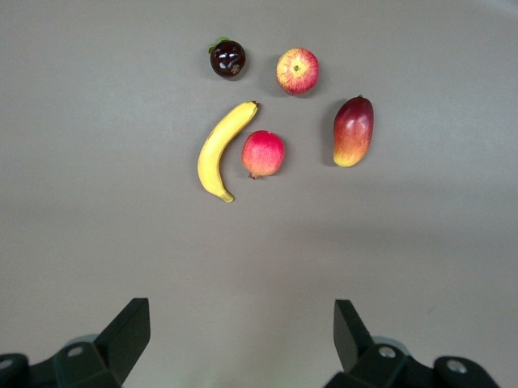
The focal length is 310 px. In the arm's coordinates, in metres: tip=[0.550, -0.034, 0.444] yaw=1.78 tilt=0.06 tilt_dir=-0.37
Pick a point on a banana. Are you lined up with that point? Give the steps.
Banana: pixel (241, 115)
Spot straight below the gripper: (263, 197)
Offset right in the picture ≈ -0.035 m
Offset up in the picture ≈ 0.154 m
Picture right, in the arm's axes = (cos(yaw), sin(yaw)) = (cos(1.78), sin(1.78)) = (-0.208, 0.978)
Picture up, in the arm's axes = (-sin(yaw), cos(yaw)) = (-0.978, -0.208)
Move = offset right * picture right + offset up * picture up = -0.035 * (-0.208, 0.978) + 0.154 * (-0.978, -0.208) = (-0.143, -0.066) m
Goal = tip + move = (0.550, -0.034) + (-0.143, -0.066) = (0.407, -0.100) m
Length of the move = sqrt((-0.143)^2 + (-0.066)^2) = 0.157 m
Lined up (within 0.02 m)? 0.157 >= 0.02, so no
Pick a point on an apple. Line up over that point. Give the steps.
Apple: pixel (297, 65)
Spot straight below the gripper: (263, 197)
Offset right in the picture ≈ 0.061 m
Offset up in the picture ≈ 0.224 m
Picture right, in the arm's axes = (cos(yaw), sin(yaw)) = (cos(1.78), sin(1.78)) = (-0.208, 0.978)
Picture up, in the arm's axes = (-sin(yaw), cos(yaw)) = (-0.978, -0.208)
Move = offset right * picture right + offset up * picture up = 0.061 * (-0.208, 0.978) + 0.224 * (-0.978, -0.208) = (-0.232, 0.013) m
Goal = tip + move = (0.550, -0.034) + (-0.232, 0.013) = (0.318, -0.021) m
Length of the move = sqrt((-0.232)^2 + 0.013^2) = 0.232 m
Lined up already (within 0.02 m)? 0.232 >= 0.02, so no
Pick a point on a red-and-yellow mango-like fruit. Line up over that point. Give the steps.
Red-and-yellow mango-like fruit: pixel (354, 116)
Spot straight below the gripper: (263, 197)
Offset right in the picture ≈ 0.157 m
Offset up in the picture ≈ 0.142 m
Picture right, in the arm's axes = (cos(yaw), sin(yaw)) = (cos(1.78), sin(1.78)) = (-0.208, 0.978)
Picture up, in the arm's axes = (-sin(yaw), cos(yaw)) = (-0.978, -0.208)
Move = offset right * picture right + offset up * picture up = 0.157 * (-0.208, 0.978) + 0.142 * (-0.978, -0.208) = (-0.172, 0.124) m
Goal = tip + move = (0.550, -0.034) + (-0.172, 0.124) = (0.378, 0.090) m
Length of the move = sqrt((-0.172)^2 + 0.124^2) = 0.212 m
Lined up already (within 0.02 m)? 0.212 >= 0.02, so no
